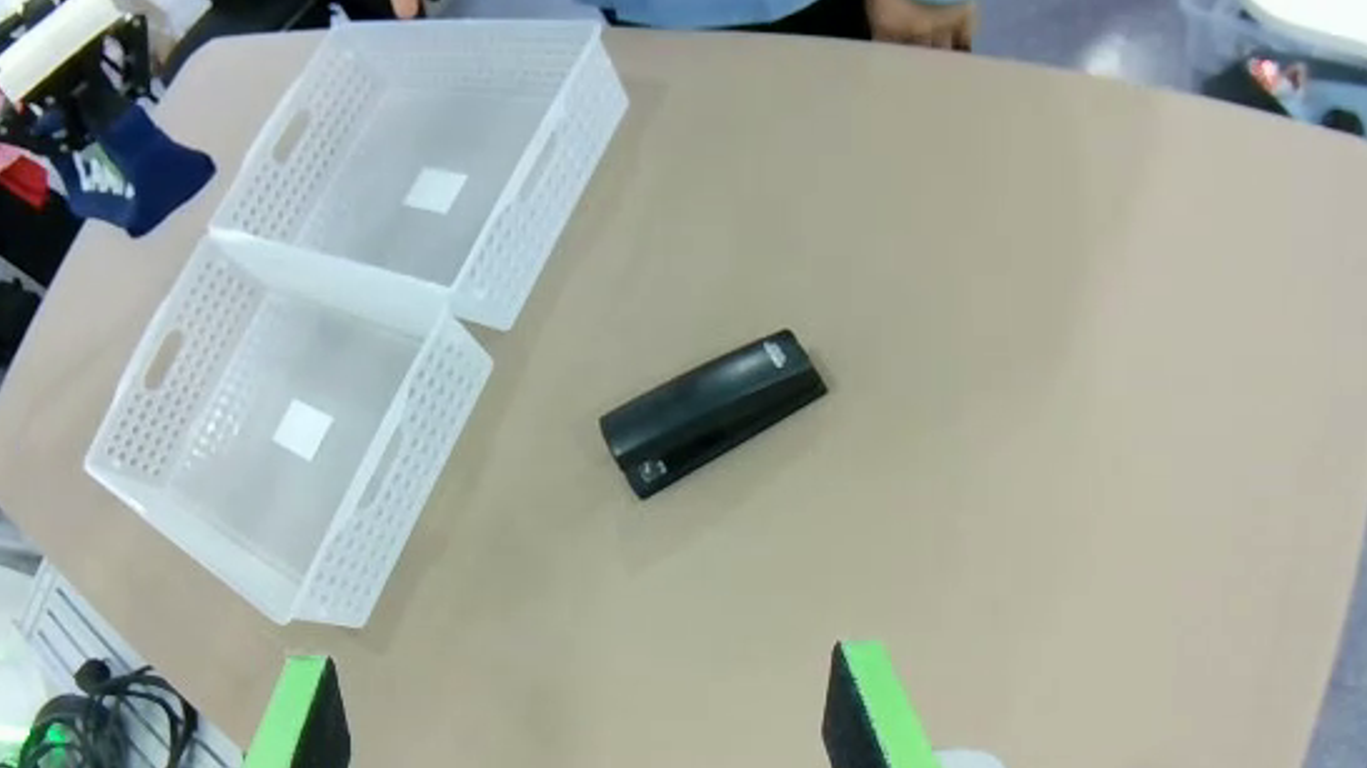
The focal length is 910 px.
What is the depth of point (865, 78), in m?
0.535
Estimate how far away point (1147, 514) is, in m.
0.369
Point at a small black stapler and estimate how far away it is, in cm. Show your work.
Location: (702, 414)
Edge pixels: (616, 462), (804, 352)
Apparent span = √((804 − 616)² + (462 − 352)²) = 218 px
Physical span ≈ 11.1 cm
Distance = focal length × physical span / apparent span = 910 × 11.1 / 218 = 46.3 cm
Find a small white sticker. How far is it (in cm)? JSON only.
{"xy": [434, 188], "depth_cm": 67.9}
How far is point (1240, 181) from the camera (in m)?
0.395
